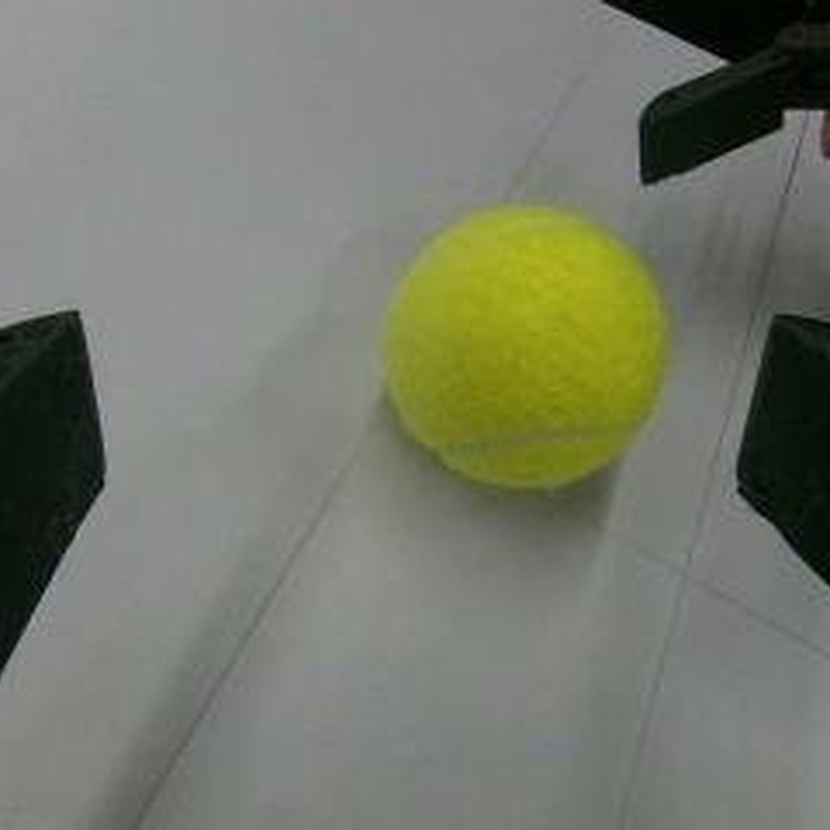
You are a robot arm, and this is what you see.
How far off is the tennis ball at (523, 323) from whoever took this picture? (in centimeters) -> 15.3 centimetres
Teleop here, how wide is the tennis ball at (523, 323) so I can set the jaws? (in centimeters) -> 6.2 centimetres
